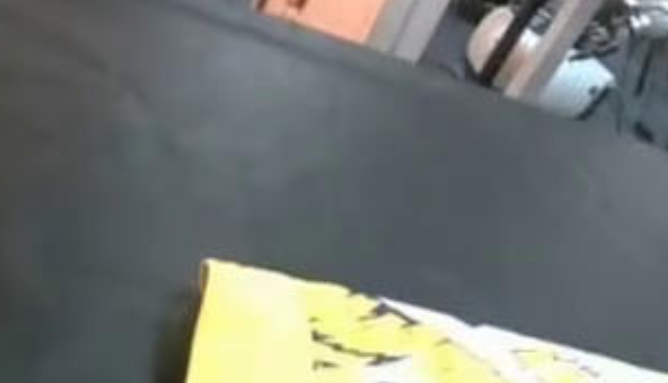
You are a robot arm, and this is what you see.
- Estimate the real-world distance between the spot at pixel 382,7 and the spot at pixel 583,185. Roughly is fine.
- 759 millimetres
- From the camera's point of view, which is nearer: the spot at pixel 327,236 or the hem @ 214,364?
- the hem @ 214,364
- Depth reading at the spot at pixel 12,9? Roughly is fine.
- 443 millimetres
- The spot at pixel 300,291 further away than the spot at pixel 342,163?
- no
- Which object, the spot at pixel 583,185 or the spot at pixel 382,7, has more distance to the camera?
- the spot at pixel 382,7
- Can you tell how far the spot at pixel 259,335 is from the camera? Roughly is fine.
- 286 millimetres
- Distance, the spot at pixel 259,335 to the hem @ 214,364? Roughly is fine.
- 22 millimetres
